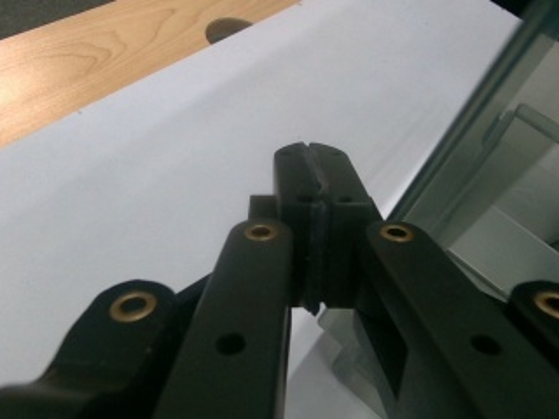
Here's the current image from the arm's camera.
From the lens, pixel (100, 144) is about 19.9 cm away.
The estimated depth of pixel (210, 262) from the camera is 17.8 cm.
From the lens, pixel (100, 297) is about 6.5 cm away.
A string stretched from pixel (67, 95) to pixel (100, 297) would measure 21.6 cm.
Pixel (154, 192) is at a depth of 19.0 cm.
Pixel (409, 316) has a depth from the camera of 6.1 cm.
